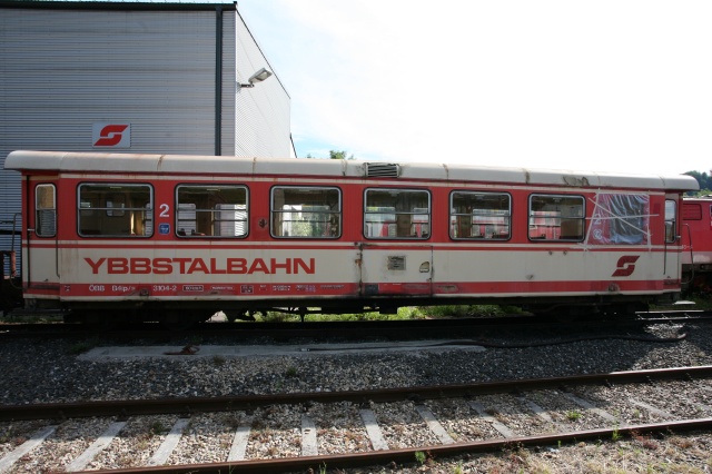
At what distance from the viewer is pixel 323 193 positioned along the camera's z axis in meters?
7.23

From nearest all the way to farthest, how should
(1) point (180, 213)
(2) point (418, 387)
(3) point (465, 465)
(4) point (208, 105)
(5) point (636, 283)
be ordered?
(3) point (465, 465), (2) point (418, 387), (1) point (180, 213), (5) point (636, 283), (4) point (208, 105)

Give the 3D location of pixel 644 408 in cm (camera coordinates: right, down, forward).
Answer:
(354, 211, 512)

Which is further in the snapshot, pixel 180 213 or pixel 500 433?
pixel 180 213

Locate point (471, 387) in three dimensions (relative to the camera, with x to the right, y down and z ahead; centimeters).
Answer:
(148, 194, 538)

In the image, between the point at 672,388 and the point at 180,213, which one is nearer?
the point at 672,388

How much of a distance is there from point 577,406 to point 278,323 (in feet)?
18.4

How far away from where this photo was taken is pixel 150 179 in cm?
688

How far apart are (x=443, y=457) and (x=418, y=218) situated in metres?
4.25

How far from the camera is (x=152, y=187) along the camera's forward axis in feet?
22.6

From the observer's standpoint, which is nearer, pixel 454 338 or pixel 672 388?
pixel 672 388

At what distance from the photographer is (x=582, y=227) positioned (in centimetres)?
805

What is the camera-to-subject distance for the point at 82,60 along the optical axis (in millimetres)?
13180

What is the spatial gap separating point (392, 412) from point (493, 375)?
1.95 meters

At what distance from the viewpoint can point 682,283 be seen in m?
9.54

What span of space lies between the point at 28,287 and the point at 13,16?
1138cm

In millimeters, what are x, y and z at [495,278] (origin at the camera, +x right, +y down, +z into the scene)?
(2591, 774, 7746)

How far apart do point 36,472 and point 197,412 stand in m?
1.54

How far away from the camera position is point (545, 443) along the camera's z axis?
423cm

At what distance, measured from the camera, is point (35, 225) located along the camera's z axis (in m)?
6.86

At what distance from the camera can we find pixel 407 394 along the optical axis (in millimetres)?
5227

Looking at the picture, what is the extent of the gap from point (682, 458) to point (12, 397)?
7516mm

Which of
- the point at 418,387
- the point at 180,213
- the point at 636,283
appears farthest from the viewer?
the point at 636,283
